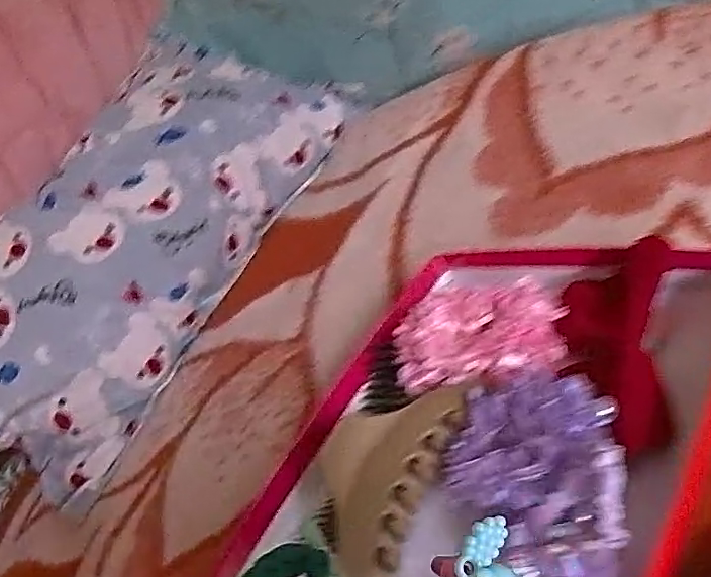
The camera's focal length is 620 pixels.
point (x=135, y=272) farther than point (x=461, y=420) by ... 28.4 centimeters
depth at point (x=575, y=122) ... 47.6 centimeters
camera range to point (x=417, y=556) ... 26.3 centimeters
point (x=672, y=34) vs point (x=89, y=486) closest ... point (x=672, y=34)
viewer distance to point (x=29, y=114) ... 63.7 centimeters
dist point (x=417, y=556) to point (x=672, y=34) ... 42.7 centimeters
